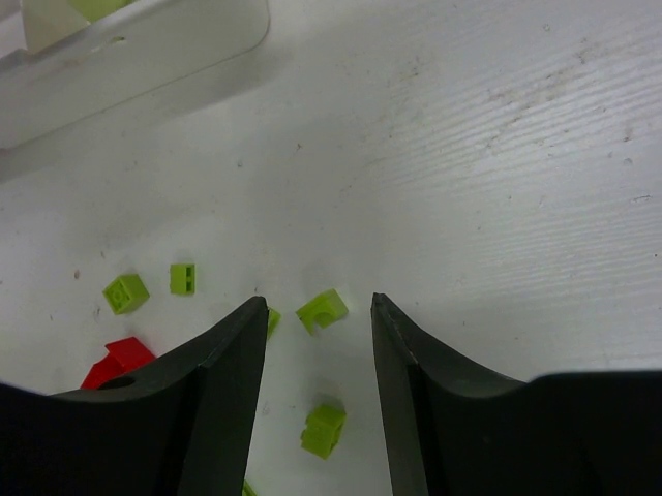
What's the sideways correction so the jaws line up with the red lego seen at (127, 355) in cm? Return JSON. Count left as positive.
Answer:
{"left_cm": 10.3}
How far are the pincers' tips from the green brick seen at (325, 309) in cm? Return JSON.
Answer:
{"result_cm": 3.2}
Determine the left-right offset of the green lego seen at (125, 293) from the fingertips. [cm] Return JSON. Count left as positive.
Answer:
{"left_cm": 10.7}
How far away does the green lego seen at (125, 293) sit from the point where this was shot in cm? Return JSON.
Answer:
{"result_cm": 22.0}
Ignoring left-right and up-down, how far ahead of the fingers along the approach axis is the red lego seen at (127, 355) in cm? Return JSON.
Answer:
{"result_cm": 1.5}
